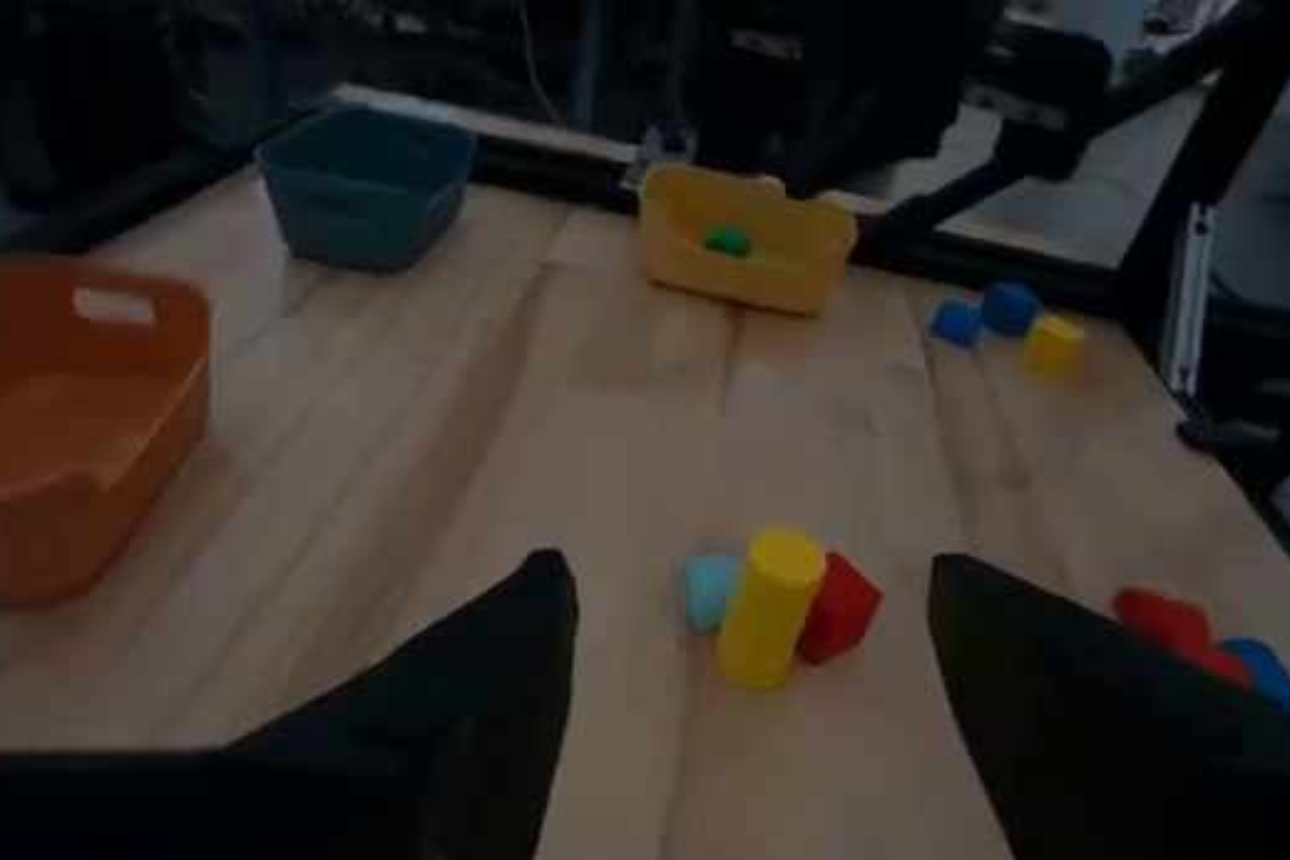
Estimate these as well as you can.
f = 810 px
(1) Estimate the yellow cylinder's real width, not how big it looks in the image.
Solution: 1.0 inches.
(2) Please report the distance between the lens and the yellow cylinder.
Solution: 10.9 inches.
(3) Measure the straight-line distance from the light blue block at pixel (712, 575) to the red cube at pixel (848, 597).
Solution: 2.2 inches.
